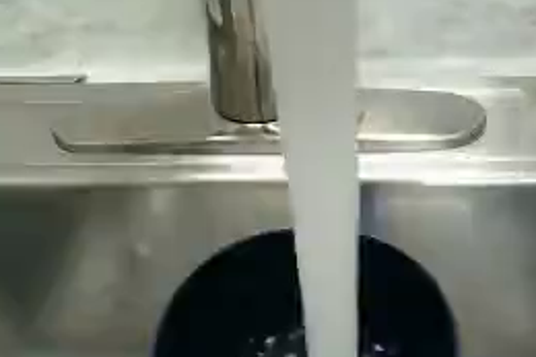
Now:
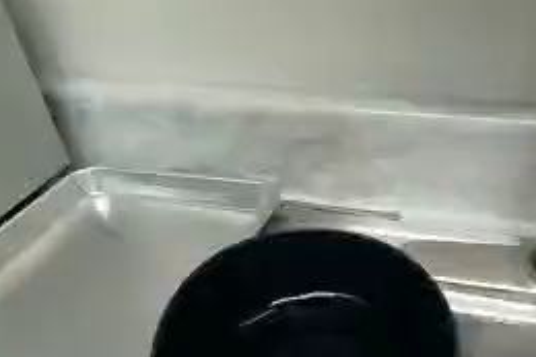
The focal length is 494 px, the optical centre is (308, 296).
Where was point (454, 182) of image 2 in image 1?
[135, 18]
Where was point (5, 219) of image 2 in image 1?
out of view
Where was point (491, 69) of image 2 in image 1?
out of view
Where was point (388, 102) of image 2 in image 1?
out of view
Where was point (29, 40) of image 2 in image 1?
out of view
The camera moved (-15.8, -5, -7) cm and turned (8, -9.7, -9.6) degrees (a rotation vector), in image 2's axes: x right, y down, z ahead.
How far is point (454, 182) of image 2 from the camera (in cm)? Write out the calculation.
In image 1: (135, 18)
Lens distortion: small
With the camera's turn undone = (135, 18) rotated by (-8, 9.7, 9.6) degrees = (270, 95)
Disparity in x = 270 − 454 = -184 px
Pixels from centre = 270 − 308 = -38 px
Depth = (focal length × move right − pixels from centre × move ahead) / disparity = (494 × (-15.8) − (-38) × (-7)) / (-184) = (-7805.2 − 266) / (-184) = -8071.2 / (-184) = 43.9 cm
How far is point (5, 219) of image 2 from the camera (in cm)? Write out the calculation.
In image 1: out of view, so can't triangulate
Estimated depth ≈ 45.2 cm
